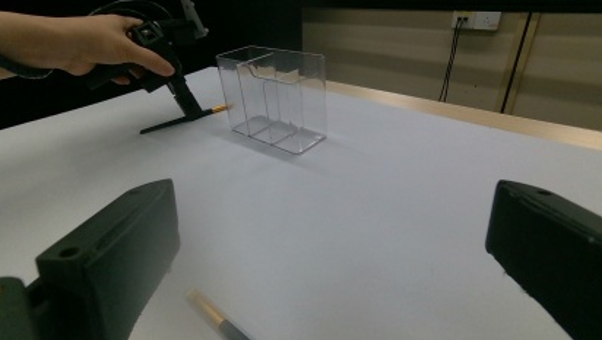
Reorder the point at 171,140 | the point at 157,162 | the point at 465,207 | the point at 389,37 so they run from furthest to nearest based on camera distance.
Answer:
the point at 389,37, the point at 171,140, the point at 157,162, the point at 465,207

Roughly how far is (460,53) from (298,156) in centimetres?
132.0

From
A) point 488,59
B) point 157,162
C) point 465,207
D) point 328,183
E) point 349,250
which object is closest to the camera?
point 349,250

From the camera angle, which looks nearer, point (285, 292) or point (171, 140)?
point (285, 292)

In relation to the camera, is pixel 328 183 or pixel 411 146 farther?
pixel 411 146

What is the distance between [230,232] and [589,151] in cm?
37.8

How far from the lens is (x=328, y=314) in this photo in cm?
20.0

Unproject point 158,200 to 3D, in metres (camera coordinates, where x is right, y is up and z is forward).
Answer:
(-0.035, -0.008, 0.078)

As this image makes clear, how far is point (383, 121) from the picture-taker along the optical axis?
0.427 meters

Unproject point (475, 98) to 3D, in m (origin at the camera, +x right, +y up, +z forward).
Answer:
(0.794, 0.325, 1.430)

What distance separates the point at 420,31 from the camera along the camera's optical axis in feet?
4.674

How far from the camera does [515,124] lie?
429 millimetres

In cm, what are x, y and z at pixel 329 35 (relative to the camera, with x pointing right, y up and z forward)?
(15.6, 73.1, 171.9)

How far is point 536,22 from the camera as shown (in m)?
1.181

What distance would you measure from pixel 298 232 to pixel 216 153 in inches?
6.82

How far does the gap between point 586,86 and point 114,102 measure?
5.126 feet

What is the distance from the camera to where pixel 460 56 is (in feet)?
4.514

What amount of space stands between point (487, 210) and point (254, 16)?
1216 mm

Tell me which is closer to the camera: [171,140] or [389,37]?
[171,140]

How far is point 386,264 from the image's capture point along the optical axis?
0.750 ft

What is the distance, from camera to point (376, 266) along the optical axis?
0.750 feet

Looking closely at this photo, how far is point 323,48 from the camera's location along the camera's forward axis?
177.8 cm

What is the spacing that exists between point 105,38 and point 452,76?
1.441 meters
